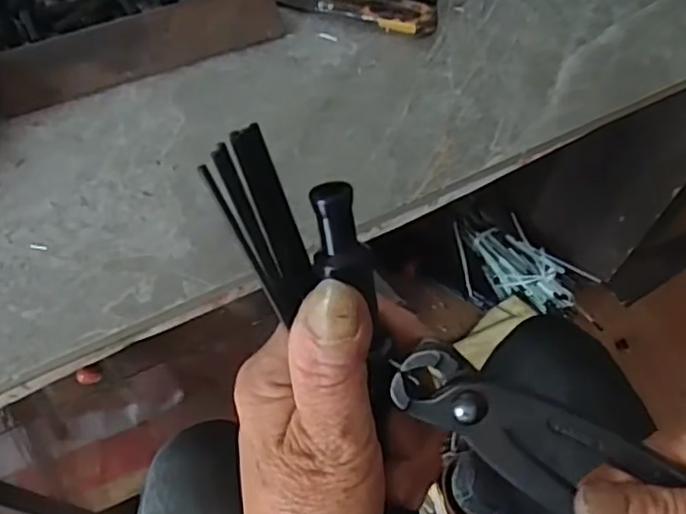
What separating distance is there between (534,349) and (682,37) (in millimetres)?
254

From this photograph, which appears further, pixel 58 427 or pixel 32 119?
pixel 58 427

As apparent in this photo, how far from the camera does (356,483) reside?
206mm

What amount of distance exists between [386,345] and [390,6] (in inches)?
11.58

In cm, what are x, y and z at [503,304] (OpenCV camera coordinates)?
(28.6, 8.6, 118.1)

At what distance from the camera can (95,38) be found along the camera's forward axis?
41.8cm

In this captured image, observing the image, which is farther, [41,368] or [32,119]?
[32,119]

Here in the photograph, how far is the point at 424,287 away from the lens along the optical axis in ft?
4.015

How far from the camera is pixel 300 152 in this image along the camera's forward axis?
1.278 ft

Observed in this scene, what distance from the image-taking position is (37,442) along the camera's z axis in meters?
1.081

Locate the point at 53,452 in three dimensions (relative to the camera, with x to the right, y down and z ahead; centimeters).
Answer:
(-48.8, 33.1, 108.3)

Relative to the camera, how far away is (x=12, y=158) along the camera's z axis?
39.8cm

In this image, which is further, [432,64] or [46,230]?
[432,64]

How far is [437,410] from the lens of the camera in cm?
21.8

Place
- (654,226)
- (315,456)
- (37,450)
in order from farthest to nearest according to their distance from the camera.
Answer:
(37,450)
(654,226)
(315,456)

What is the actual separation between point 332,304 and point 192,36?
0.300 m

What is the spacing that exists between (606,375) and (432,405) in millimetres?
375

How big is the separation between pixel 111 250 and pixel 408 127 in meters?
0.187

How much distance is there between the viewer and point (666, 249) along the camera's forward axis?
1154 millimetres

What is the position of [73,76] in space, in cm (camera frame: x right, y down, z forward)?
(-17.2, -11.5, 41.8)

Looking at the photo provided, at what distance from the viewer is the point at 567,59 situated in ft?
1.392

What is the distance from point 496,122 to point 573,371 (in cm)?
23.3

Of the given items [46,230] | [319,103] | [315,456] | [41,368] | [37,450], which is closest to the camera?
[315,456]
